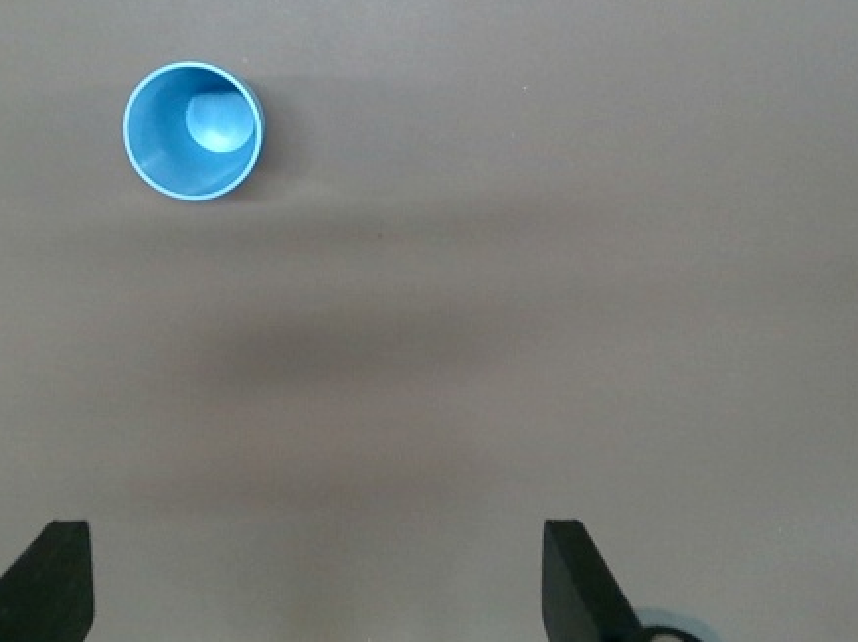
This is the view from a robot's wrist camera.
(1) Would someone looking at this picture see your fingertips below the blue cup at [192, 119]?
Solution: Yes.
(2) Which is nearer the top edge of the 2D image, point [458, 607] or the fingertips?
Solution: The fingertips.
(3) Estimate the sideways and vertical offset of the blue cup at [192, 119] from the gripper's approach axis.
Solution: Left 114 mm, up 119 mm.
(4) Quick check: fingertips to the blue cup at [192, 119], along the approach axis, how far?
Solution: Roughly 386 mm.
